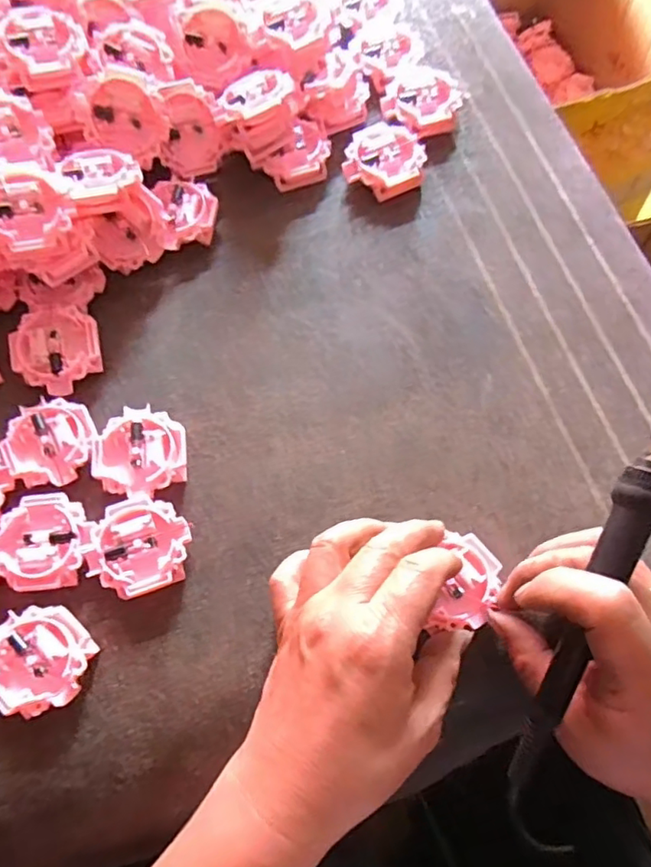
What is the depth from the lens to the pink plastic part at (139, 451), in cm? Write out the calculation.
Opposite edges: (92, 452), (187, 452)
Real size across the view ≈ 5.4 cm
Size in the image = 187 − 92 = 95 px
Focal length ≈ 570 px
Depth = focal length × real size ÷ size in the image = 570 × 5.4 ÷ 95 = 32.4 cm
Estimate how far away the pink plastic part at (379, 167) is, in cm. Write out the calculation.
Opposite edges: (342, 163), (425, 163)
Real size across the view ≈ 5.7 cm
Size in the image = 425 − 342 = 83 px
Depth = focal length × real size ÷ size in the image = 570 × 5.7 ÷ 83 = 39.1 cm
